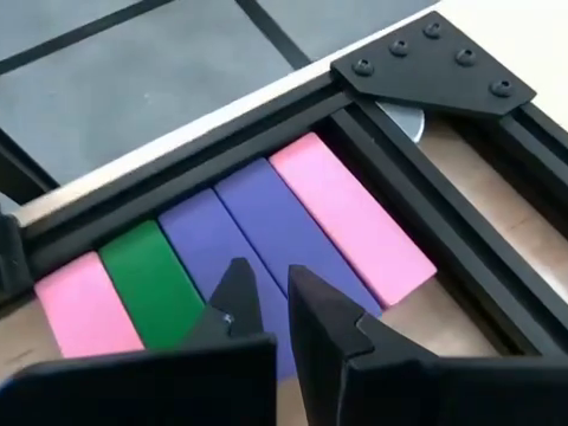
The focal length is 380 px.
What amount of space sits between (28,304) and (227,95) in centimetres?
121.3

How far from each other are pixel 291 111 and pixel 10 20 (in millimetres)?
1766

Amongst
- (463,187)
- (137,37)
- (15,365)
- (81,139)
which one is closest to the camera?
(15,365)

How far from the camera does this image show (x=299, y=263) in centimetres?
14.0

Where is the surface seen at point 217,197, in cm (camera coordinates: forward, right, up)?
(15.3, -2.7, 0.6)

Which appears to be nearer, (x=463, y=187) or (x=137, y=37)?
(x=463, y=187)

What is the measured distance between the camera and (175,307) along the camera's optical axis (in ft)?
0.434

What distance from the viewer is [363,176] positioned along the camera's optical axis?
16.1 centimetres

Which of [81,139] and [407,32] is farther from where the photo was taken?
[81,139]

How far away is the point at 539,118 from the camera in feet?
0.534

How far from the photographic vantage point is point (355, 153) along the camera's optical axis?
15.9 centimetres

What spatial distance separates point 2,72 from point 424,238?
1.664 metres

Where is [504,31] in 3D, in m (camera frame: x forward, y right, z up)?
(0.197, 0.109, 0.090)

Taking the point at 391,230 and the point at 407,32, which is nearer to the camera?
the point at 391,230

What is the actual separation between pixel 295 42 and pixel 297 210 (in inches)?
54.24

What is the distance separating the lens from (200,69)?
4.341ft

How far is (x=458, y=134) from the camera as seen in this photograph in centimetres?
18.1

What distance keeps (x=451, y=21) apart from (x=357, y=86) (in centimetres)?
7.7

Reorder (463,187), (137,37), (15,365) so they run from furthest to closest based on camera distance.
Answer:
1. (137,37)
2. (463,187)
3. (15,365)

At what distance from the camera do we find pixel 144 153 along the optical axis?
0.526 feet

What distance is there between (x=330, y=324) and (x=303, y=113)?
0.363ft

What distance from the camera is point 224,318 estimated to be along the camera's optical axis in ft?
0.234

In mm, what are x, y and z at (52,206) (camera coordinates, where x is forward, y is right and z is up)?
(140, -89, 2)
